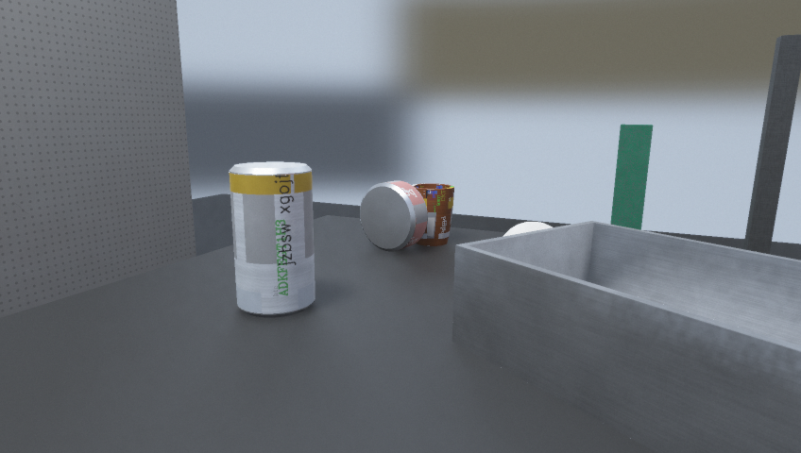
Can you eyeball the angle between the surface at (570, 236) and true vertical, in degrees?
0 deg.
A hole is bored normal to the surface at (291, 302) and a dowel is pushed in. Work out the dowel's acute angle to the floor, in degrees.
0 deg.
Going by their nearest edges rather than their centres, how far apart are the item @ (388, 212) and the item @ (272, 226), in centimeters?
16.7 centimeters.
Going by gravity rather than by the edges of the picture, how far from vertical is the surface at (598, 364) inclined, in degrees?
0 deg.
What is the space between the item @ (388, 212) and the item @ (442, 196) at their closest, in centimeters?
1.3 centimeters.
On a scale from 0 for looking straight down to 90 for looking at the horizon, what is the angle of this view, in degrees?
78 deg.
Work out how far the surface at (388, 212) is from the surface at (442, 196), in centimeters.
7.5 centimeters.
